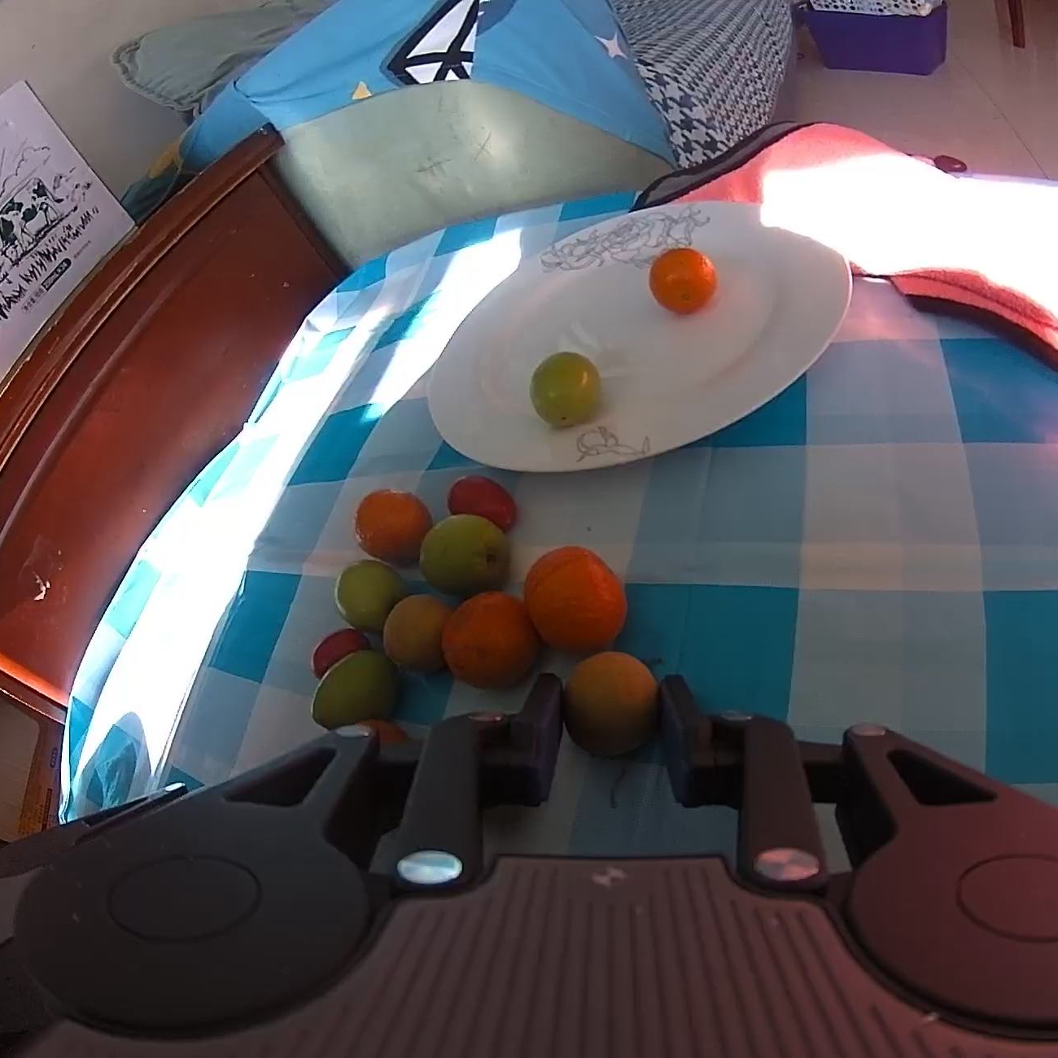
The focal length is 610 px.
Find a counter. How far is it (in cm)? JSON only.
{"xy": [942, 570], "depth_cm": 16.2}
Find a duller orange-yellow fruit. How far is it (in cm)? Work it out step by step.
Position in the image: (612, 702)
Endpoints: (611, 651), (611, 758)
Apparent size = 758 − 651 = 107 px
Real size ≈ 2.5 cm
Distance from the camera = focal length × real size ÷ apparent size = 610 × 2.5 ÷ 107 = 14.3 cm
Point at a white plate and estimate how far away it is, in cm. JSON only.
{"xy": [795, 326], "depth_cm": 22.0}
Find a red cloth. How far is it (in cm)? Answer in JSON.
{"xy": [982, 269], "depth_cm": 19.9}
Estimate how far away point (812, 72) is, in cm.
123.9
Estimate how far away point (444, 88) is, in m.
0.33
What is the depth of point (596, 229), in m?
0.33
